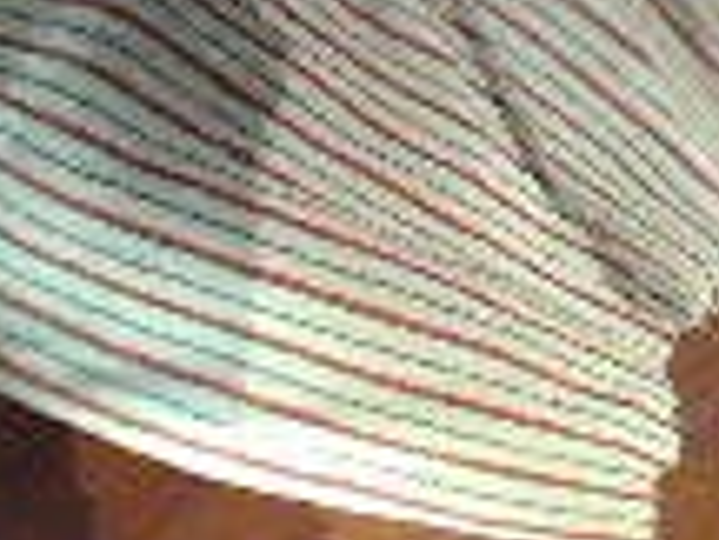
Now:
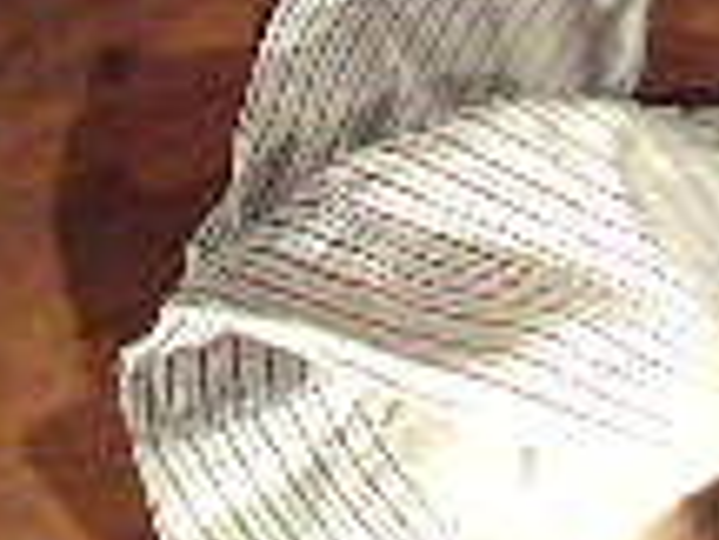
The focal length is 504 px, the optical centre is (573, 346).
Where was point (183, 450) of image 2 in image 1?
moved
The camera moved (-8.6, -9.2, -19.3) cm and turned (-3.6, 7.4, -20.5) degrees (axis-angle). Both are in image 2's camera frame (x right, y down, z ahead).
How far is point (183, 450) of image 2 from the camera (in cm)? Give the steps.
Same point in image 1: it moved, so can't triangulate
Depth ~ 7.7 cm
